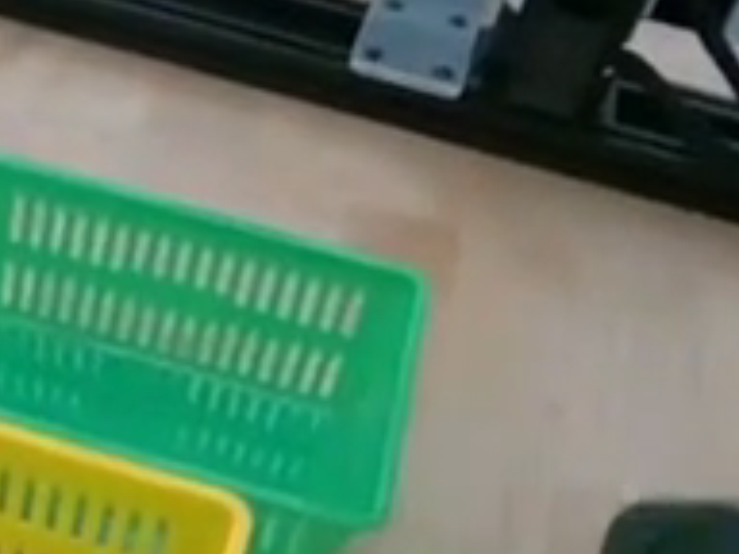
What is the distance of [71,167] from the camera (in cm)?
49.8

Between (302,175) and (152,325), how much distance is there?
0.464 ft

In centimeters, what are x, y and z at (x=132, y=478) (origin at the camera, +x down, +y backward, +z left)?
(4.9, -30.2, 5.8)

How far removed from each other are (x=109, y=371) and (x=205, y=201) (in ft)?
0.36

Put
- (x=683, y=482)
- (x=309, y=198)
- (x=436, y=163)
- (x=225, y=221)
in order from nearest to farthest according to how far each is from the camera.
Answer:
1. (x=225, y=221)
2. (x=683, y=482)
3. (x=309, y=198)
4. (x=436, y=163)

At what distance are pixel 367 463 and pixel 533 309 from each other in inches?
6.82

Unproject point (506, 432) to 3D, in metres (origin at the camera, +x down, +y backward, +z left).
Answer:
(0.054, -0.442, -0.045)

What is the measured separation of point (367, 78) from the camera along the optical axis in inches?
22.48

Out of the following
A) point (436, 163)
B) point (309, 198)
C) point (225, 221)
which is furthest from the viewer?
point (436, 163)

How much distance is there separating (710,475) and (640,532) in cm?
22.5

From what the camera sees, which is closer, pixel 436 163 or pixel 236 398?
pixel 236 398

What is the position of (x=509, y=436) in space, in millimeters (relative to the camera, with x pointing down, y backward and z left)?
(55, -440, -46)

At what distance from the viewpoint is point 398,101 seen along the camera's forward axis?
0.57 m

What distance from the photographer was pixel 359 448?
358 millimetres

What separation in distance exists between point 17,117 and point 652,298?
264 mm

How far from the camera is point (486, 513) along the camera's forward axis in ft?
1.34

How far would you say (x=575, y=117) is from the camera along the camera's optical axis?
58.1 centimetres

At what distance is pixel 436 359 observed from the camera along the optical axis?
18.20 inches

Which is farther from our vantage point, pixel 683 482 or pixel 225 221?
pixel 683 482

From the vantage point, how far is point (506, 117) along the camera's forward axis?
57.4 cm

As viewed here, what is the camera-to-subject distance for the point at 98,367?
41.0 centimetres

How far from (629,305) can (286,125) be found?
0.16m

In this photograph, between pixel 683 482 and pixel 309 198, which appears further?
pixel 309 198
